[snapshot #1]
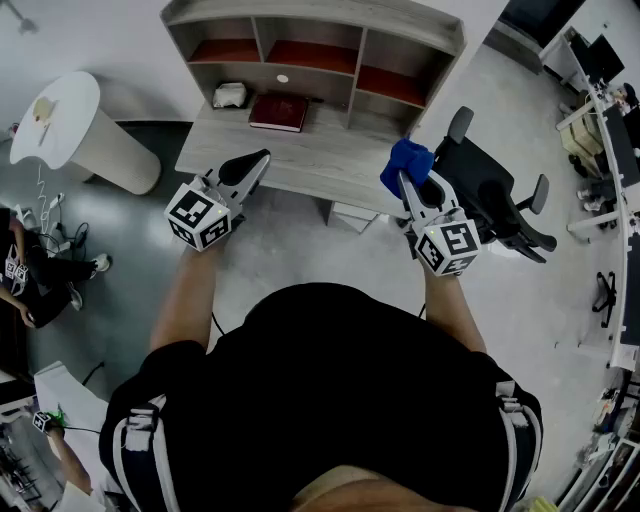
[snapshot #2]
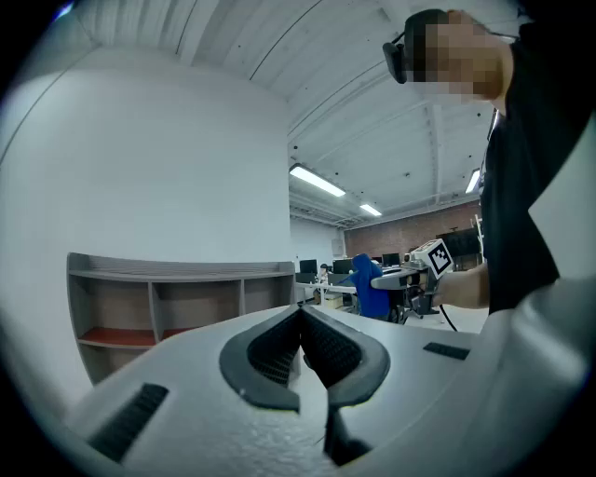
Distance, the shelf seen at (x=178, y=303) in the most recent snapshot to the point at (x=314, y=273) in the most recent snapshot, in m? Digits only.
3.15
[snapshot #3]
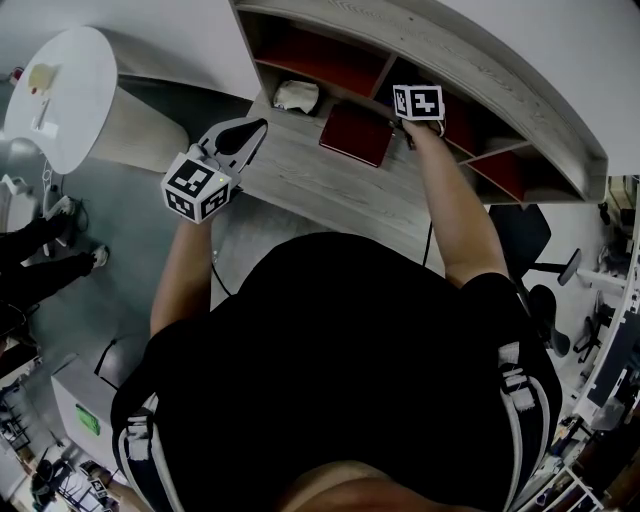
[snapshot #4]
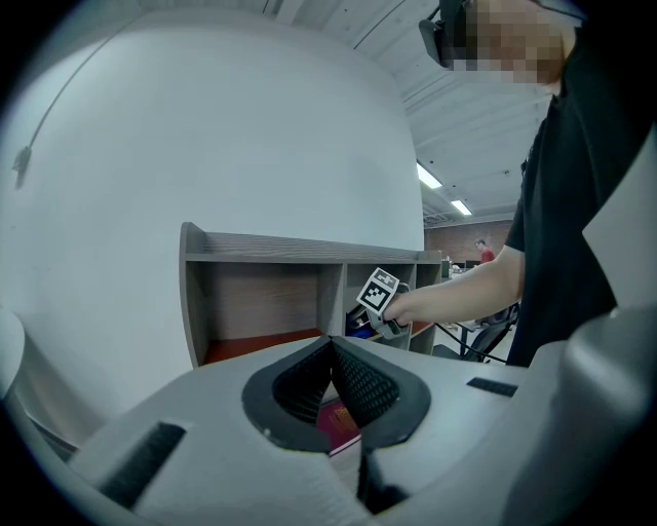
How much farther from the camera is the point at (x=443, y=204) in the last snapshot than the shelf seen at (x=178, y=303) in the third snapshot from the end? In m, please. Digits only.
3.02
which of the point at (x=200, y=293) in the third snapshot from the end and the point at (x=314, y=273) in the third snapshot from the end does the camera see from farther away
point at (x=314, y=273) in the third snapshot from the end
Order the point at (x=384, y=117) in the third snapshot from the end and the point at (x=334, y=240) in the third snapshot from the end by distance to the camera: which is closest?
point at (x=384, y=117) in the third snapshot from the end
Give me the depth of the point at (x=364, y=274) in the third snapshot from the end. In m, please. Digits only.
0.27
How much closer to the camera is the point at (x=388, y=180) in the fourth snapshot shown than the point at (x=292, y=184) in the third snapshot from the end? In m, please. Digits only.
2.24
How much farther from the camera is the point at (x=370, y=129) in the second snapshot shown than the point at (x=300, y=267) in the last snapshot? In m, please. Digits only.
1.02
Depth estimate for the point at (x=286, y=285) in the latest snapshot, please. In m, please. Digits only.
0.41
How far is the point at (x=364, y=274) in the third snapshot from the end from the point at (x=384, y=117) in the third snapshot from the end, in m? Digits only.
2.06
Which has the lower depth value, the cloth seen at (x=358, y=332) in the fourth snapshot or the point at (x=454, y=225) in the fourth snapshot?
cloth seen at (x=358, y=332) in the fourth snapshot
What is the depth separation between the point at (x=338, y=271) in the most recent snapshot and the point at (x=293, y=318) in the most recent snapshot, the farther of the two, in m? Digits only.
0.06
